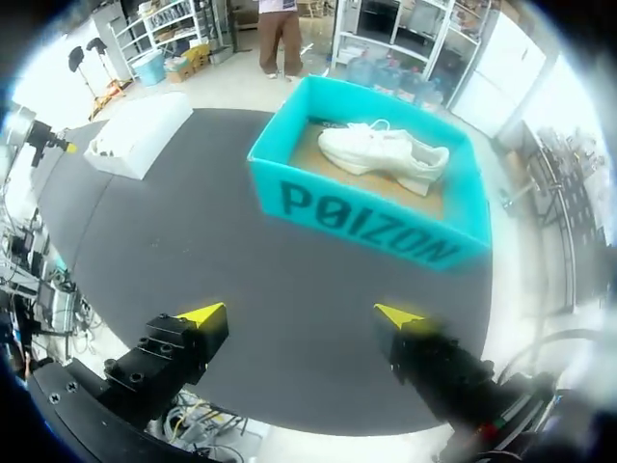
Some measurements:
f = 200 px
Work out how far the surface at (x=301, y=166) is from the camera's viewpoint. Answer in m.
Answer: The surface at (x=301, y=166) sits about 0.431 metres away.
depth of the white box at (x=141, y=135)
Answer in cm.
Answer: Maybe 36.8 centimetres.
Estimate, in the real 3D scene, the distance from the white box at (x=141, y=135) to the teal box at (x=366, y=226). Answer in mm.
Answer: Around 589 millimetres, point to point.
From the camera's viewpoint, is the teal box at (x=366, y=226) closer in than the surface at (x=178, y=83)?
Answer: yes
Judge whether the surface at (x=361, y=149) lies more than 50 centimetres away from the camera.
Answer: no
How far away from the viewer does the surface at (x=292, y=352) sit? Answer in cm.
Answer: Maybe 31.3 centimetres.
